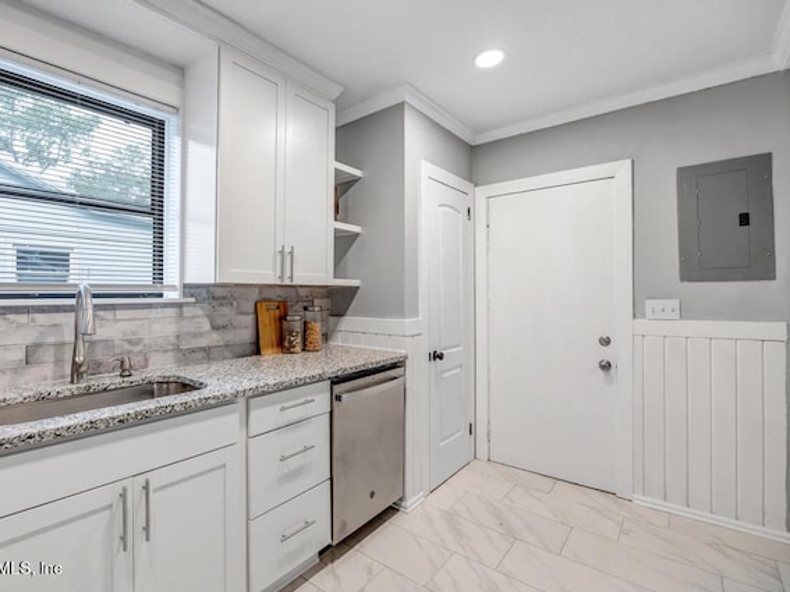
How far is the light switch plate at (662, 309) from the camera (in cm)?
240.6
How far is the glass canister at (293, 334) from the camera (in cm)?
243.8
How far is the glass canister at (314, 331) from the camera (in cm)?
251.0
